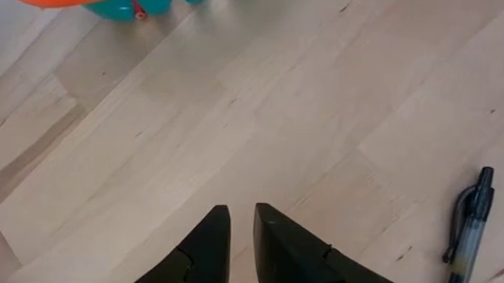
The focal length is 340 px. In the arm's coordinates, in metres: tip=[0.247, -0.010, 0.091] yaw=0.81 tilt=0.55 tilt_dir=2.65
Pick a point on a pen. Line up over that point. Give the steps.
Pen: at (474, 201)
Going straight down, the gripper lands at: (245, 222)
Gap right in the image ≈ 0.122 m
Gap up in the image ≈ 0.011 m
Image right, in the arm's axes = (cos(yaw), sin(yaw)) = (cos(0.81), sin(0.81)) = (0.689, 0.724)
Image up, in the arm's axes = (-sin(yaw), cos(yaw)) = (-0.724, 0.689)
Move = gap right × image right + gap up × image up = 0.122 × (0.689, 0.724) + 0.011 × (-0.724, 0.689) = (0.076, 0.096) m
New position = tip + move = (0.247, -0.010) + (0.076, 0.096) = (0.323, 0.086) m
Distance to move = √(0.076² + 0.096²) = 0.122 m
Lined up to begin with (within 0.02 m)? 0.122 ≥ 0.02, so no
